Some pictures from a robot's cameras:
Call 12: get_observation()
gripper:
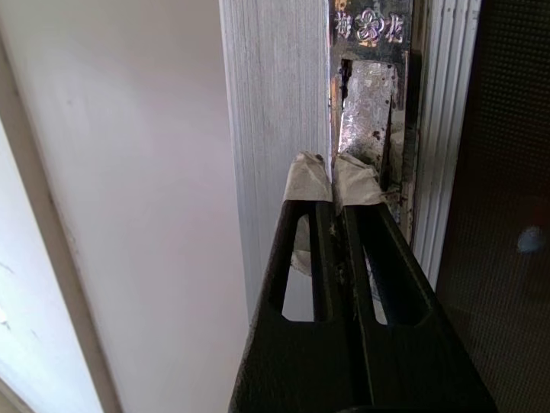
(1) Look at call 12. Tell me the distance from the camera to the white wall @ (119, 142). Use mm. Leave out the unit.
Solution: 563
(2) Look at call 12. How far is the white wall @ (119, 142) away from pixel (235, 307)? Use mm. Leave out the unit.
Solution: 233
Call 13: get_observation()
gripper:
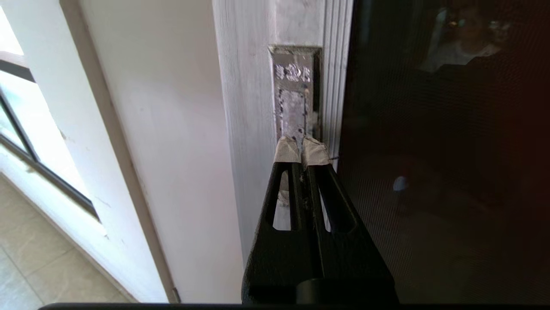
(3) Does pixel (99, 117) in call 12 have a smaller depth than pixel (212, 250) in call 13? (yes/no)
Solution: Yes
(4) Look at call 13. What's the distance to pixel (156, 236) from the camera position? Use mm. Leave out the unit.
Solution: 900
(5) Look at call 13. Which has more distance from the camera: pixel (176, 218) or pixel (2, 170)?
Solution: pixel (2, 170)
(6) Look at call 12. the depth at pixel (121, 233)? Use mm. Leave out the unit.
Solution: 666
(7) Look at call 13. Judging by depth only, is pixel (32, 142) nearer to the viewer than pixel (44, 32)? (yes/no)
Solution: No
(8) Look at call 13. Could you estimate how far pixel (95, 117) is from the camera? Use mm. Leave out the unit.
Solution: 711
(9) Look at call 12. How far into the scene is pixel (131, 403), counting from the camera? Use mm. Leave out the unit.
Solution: 1020
